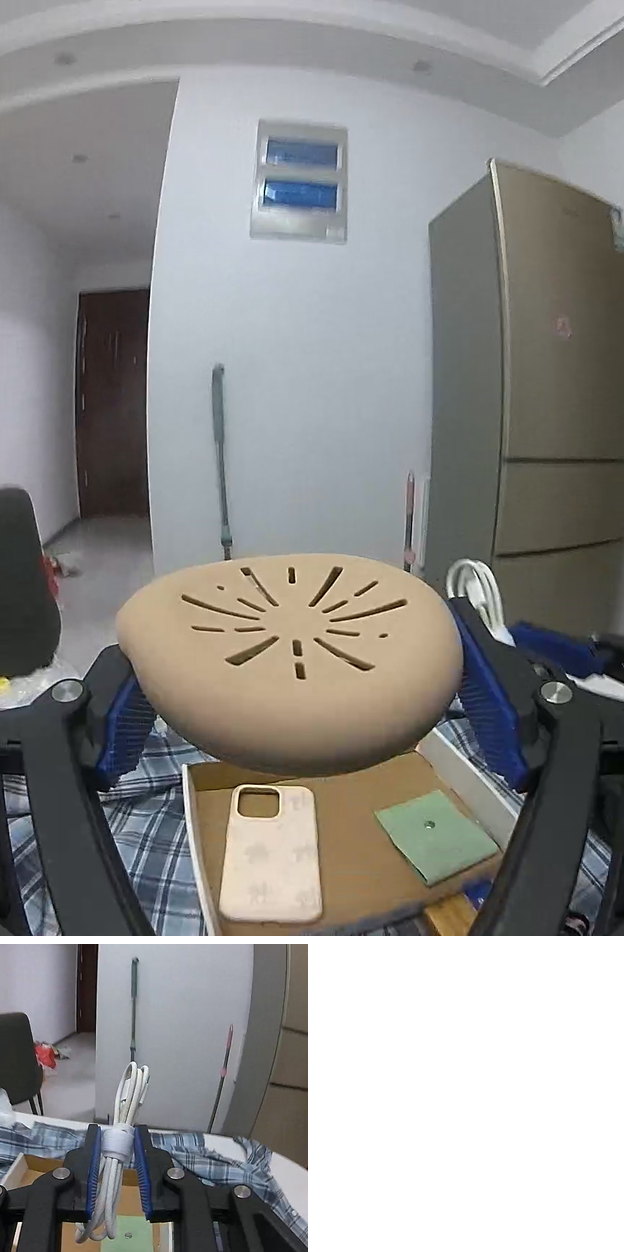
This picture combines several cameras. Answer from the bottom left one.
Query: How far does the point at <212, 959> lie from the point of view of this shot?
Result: I'd estimate 109.3 centimetres.
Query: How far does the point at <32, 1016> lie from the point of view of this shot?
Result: I'd estimate 244.8 centimetres.
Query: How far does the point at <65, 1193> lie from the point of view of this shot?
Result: I'd estimate 7.2 centimetres.
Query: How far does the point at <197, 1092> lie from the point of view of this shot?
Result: I'd estimate 148.6 centimetres.
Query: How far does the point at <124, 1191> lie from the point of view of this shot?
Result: I'd estimate 34.3 centimetres.
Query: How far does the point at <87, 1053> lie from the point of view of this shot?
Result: I'd estimate 313.9 centimetres.
